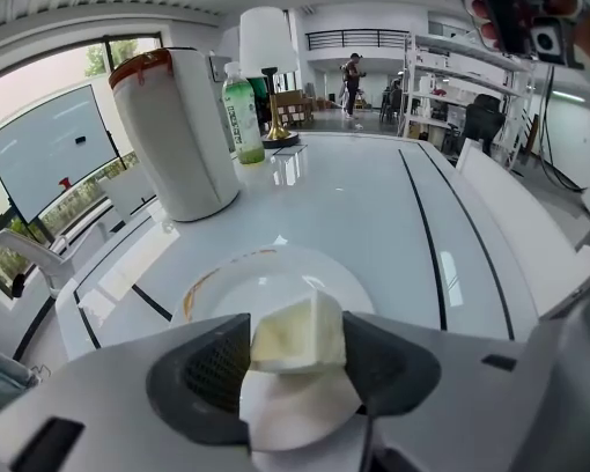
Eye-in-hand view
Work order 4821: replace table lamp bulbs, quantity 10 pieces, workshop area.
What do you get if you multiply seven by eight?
Seven multiplied by eight is fifty-six.

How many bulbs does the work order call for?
10 pieces

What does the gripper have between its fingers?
It is holding a pale, whitish-yellow block.

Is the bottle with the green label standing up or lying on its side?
The bottle is standing upright on the table.

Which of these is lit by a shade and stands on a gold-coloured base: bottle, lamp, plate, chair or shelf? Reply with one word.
Lamp

the depth at the plate at pixel column 222, row 286? A rough figure will do.
approximately 5 in

